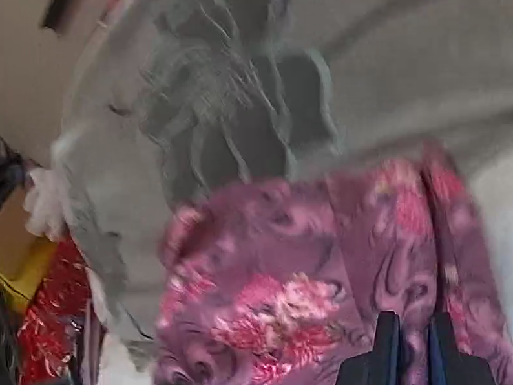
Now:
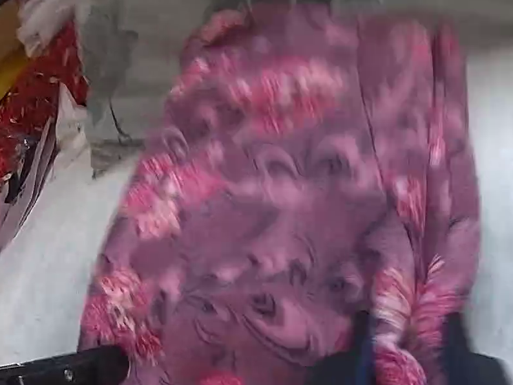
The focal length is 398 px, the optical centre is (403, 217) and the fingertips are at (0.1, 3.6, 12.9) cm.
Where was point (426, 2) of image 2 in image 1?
[395, 126]
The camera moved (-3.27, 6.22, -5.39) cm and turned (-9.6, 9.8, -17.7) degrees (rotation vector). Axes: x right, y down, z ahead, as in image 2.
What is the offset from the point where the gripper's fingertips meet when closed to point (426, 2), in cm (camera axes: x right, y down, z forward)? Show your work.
In image 1: (395, 126)
Lens distortion: large, but it mostly cancels out here
With the camera's turn undone = (395, 126) rotated by (9.6, -9.8, 17.7) degrees = (366, 43)
Parallax in x = 366 - 426 = -60 px
Pixels from centre = 366 - 403 = -37 px
Depth = (focal length × move right - pixels from centre × move ahead) / parallax = (398 × (-3.27) - (-37) × (-5.39)) / (-60) = (-1301.46 - 199.43) / (-60) = -1500.89 / (-60) = 25.0 cm
Right of the camera ≈ 1.6 cm
Down from the camera ≈ -15.1 cm
From the fingertips = (right, down, depth) - fingertips = (1.6, -15.1, 25.0) - (0.1, 3.6, 12.9) = (1.5, -18.7, 12.1) cm
Is that point where the fingertips would close? no
